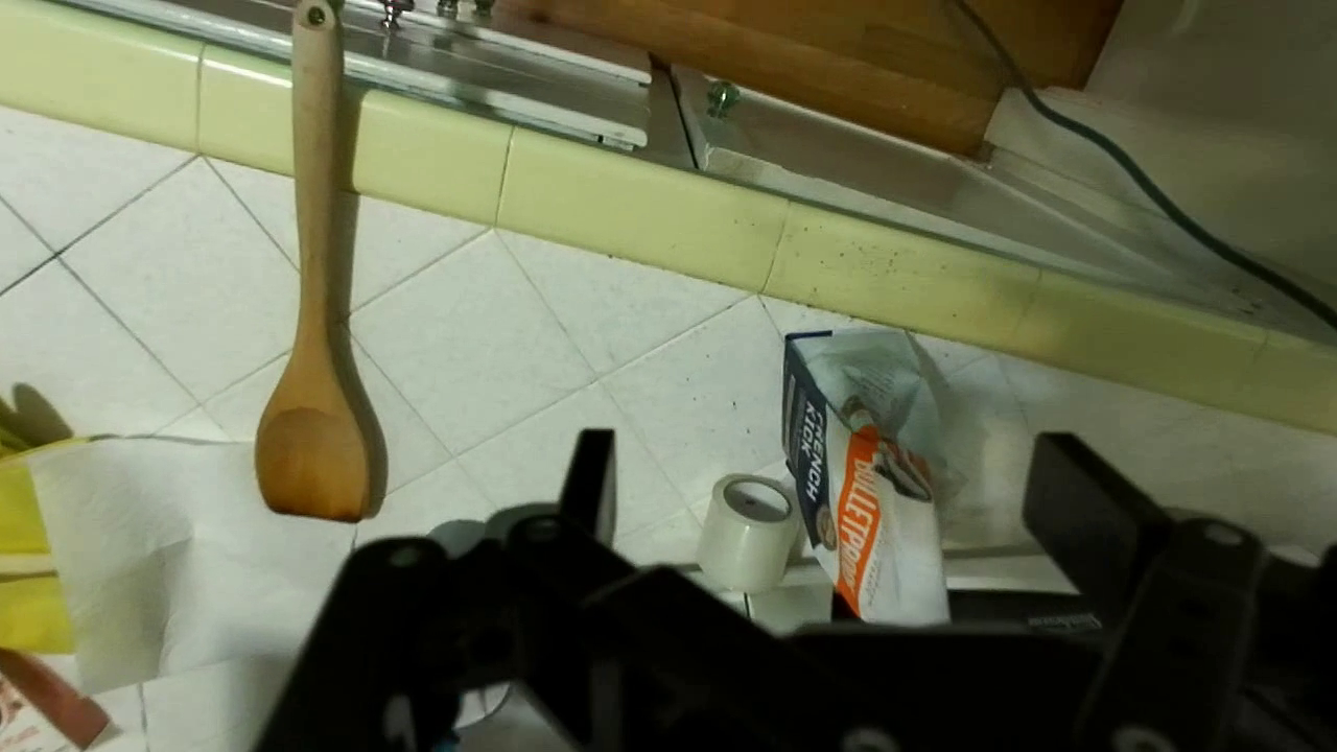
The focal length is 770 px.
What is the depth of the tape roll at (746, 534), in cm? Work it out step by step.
True span ≈ 7.6 cm
Edges: (738, 592), (767, 477)
Apparent span = sqrt((767 - 738)^2 + (592 - 477)^2) = 119 px
Depth = focal length * true span / apparent span = 770 * 7.6 / 119 = 49.2 cm
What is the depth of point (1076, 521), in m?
0.140
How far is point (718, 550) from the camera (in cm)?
49.5
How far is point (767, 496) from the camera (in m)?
0.502
